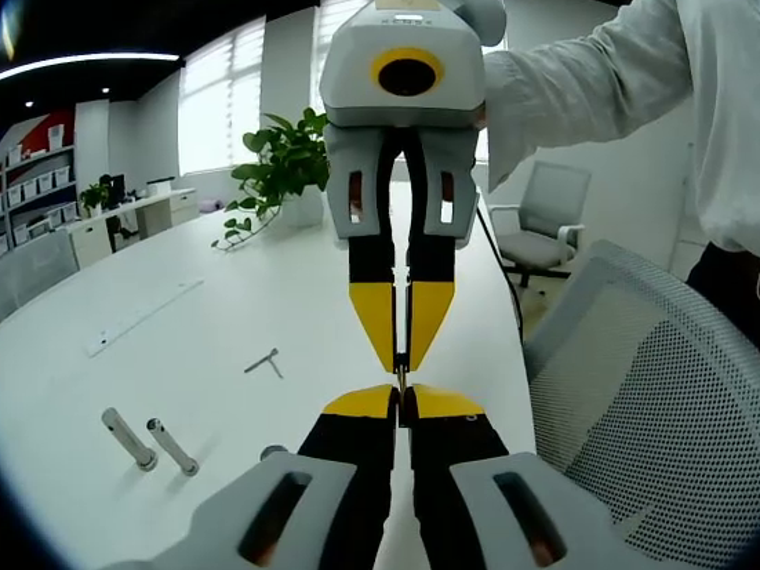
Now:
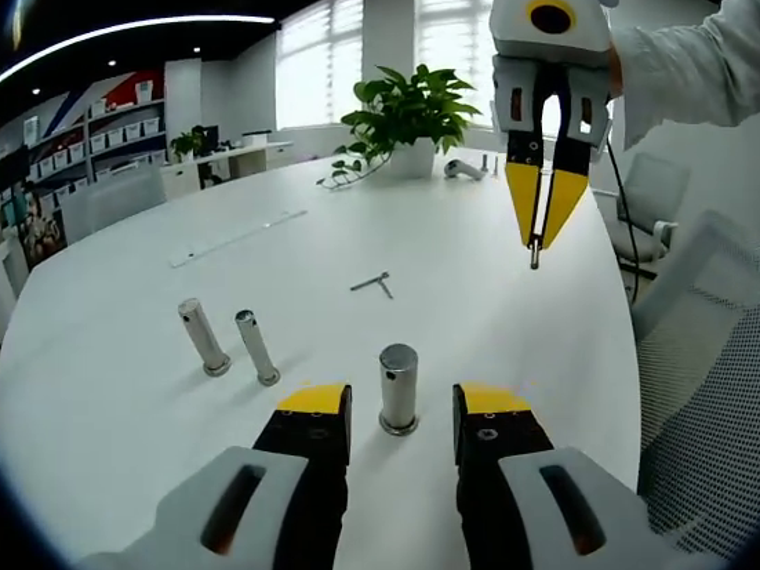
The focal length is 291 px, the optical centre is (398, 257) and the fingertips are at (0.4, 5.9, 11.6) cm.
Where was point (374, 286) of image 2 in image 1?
[265, 365]
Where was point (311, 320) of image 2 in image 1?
[214, 409]
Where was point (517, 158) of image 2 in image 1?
[362, 275]
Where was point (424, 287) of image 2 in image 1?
[313, 359]
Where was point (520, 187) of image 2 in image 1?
[371, 307]
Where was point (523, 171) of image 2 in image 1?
[371, 290]
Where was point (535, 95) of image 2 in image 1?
[379, 176]
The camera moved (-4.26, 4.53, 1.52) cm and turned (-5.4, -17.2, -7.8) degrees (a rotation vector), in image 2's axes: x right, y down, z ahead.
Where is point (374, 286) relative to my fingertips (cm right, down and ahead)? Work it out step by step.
Match in image 1: (265, 365)
Lens distortion: too large to triangulate
Estimated depth ≈ 31.8 cm
Right of the camera = (x - centre x) · depth / focal length = (374 - 398) · 31.8 / 291 = -2.6 cm
Down from the camera = (y - centre y) · depth / focal length = (286 - 257) · 31.8 / 291 = 3.2 cm
Offset = (right, down, depth) - fingertips = (-2.6, 3.2, 31.8) - (0.4, 5.9, 11.6) = (-3.0, -2.7, 20.2) cm
If I closed now, would that point be between the fingertips? no
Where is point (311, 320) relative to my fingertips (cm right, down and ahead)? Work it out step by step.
Match in image 1: (214, 409)
Lens distortion: too large to triangulate
Estimated depth ≈ 26.0 cm
Right of the camera ≈ -8.2 cm
Down from the camera ≈ 6.0 cm
Offset = (right, down, depth) - fingertips = (-8.2, 6.0, 26.0) - (0.4, 5.9, 11.6) = (-8.6, 0.1, 14.4) cm
If I closed now, would that point be between the fingertips? no
